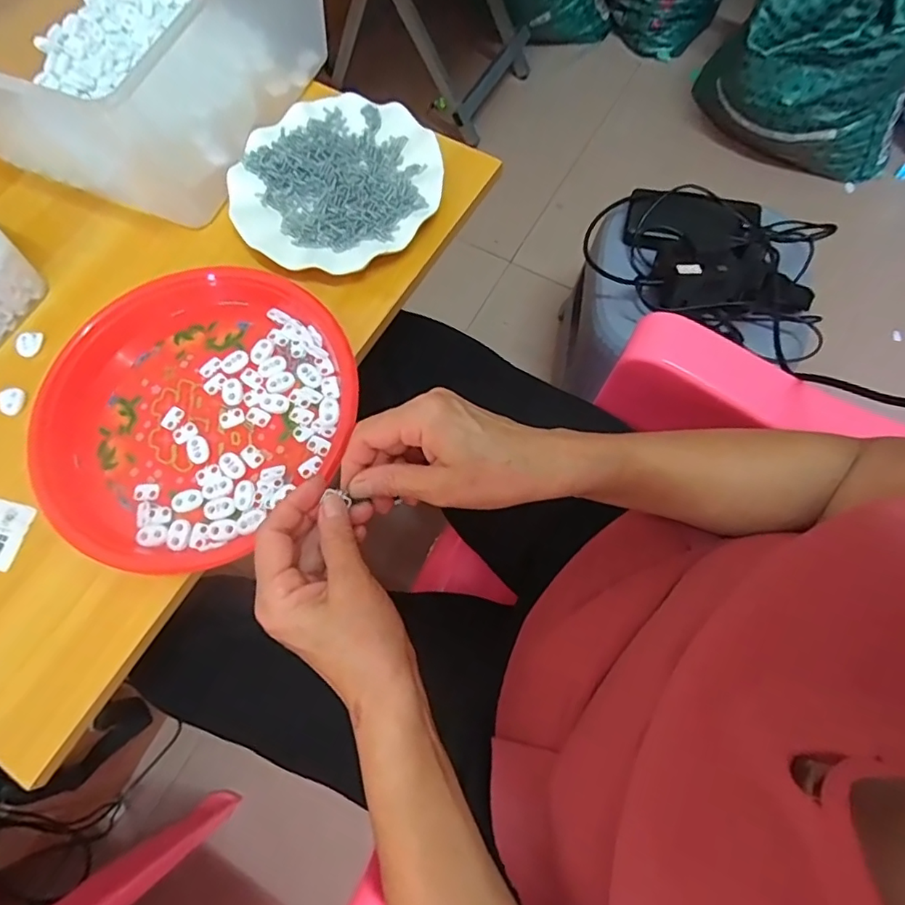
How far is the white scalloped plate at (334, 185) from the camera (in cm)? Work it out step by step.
Opposite edges: (226, 183), (443, 183)
True size ≈ 19.3 cm
Apparent size = 443 - 226 = 217 px
Focal length ≈ 550 px
Distance = focal length * true size / apparent size = 550 * 19.3 / 217 = 48.9 cm
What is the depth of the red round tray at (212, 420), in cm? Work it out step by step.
Opposite edges: (29, 420), (354, 420)
True size ≈ 25.2 cm
Apparent size = 354 - 29 = 325 px
Distance = focal length * true size / apparent size = 550 * 25.2 / 325 = 42.6 cm
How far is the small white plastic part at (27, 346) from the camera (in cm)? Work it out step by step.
Opposite edges: (14, 343), (43, 343)
True size ≈ 2.4 cm
Apparent size = 43 - 14 = 29 px
Distance = focal length * true size / apparent size = 550 * 2.4 / 29 = 45.5 cm
